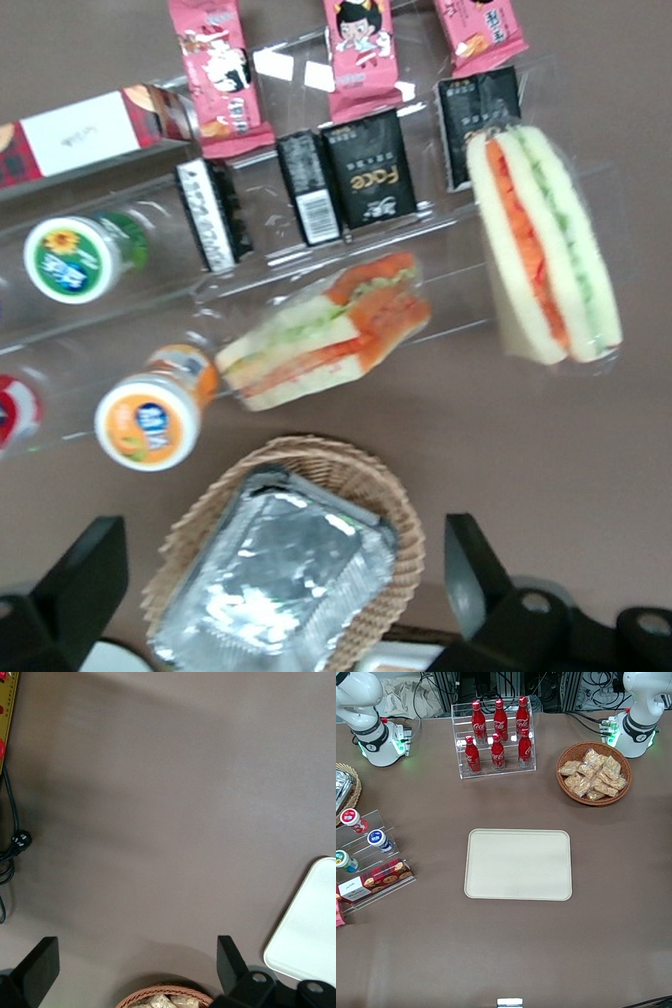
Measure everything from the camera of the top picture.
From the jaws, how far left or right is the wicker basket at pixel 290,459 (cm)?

left: 2.5 cm

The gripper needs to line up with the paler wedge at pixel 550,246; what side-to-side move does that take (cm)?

right: 13.0 cm

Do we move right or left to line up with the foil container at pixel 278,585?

left

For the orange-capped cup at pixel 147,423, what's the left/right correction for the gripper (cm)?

left: 9.0 cm

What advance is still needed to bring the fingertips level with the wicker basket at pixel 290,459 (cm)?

about 34.2 cm

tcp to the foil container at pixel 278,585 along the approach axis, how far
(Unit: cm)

about 33.3 cm

